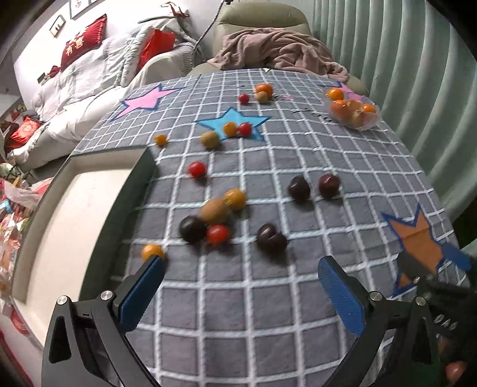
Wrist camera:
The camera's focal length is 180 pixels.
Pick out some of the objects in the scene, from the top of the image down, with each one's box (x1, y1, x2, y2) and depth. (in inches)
- orange cherry tomato: [255, 84, 273, 99]; 12.9 in
- orange cherry tomato: [326, 88, 345, 101]; 11.1 in
- clear plastic fruit container: [323, 89, 382, 131]; 9.8 in
- red cherry tomato: [238, 94, 250, 104]; 12.7 in
- orange cherry tomato: [330, 100, 353, 121]; 10.4 in
- orange cherry tomato: [362, 104, 376, 113]; 10.1 in
- red cherry tomato: [238, 122, 253, 137]; 9.9 in
- red cherry tomato: [188, 161, 207, 178]; 8.0 in
- red cherry tomato: [207, 225, 231, 245]; 6.1 in
- orange cherry tomato: [141, 244, 165, 260]; 5.7 in

